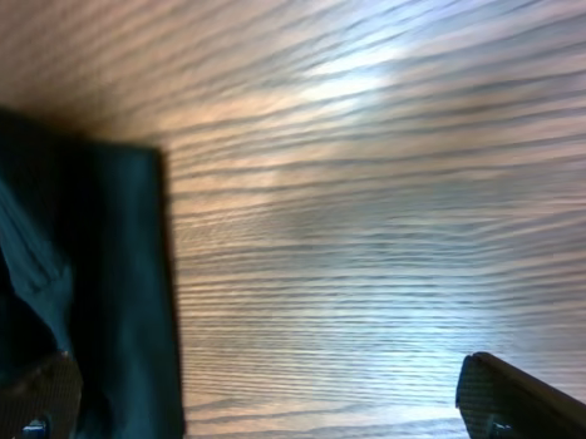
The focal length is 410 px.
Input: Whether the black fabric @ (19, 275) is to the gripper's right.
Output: no
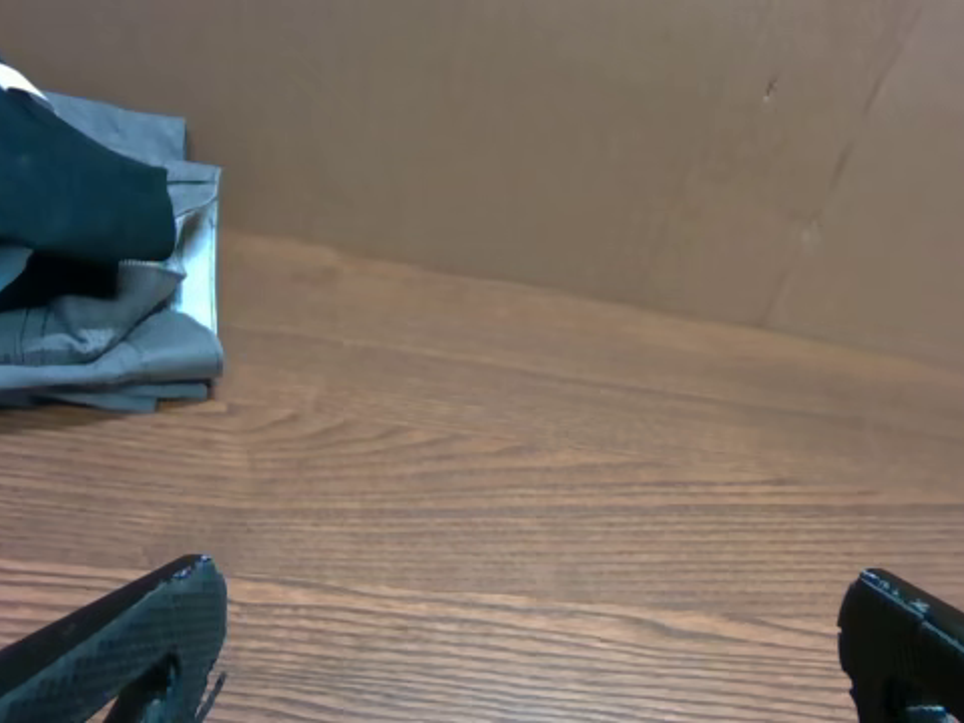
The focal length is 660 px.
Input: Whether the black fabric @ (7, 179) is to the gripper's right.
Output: no
